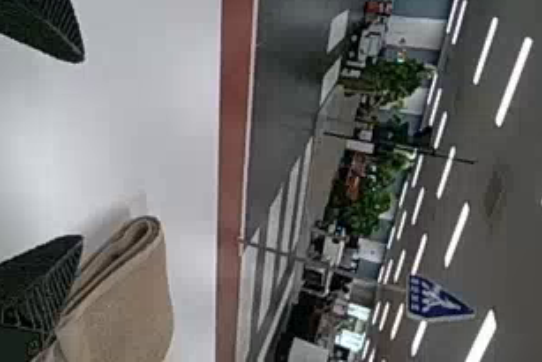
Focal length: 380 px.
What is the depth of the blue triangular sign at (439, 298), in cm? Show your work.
True span ≈ 42.9 cm
Endpoints: (406, 298), (459, 298)
Span in the image = 459 − 406 = 53 px
Distance from the camera = focal length × true span ÷ span in the image = 380 × 42.9 ÷ 53 = 307.6 cm
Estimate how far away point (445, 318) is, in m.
2.888
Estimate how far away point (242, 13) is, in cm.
283.4
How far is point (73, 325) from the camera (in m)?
0.292
